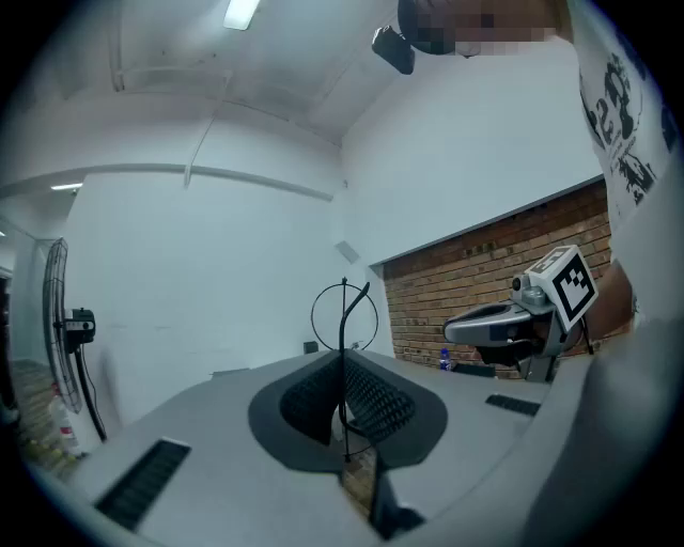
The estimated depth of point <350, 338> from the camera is 1.338 metres.
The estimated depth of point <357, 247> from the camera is 1.433 metres.
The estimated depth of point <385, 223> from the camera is 1.284 metres.
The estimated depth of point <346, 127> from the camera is 1.636 metres.
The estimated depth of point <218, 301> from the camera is 0.863 metres.
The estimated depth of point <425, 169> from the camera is 1.011 metres.
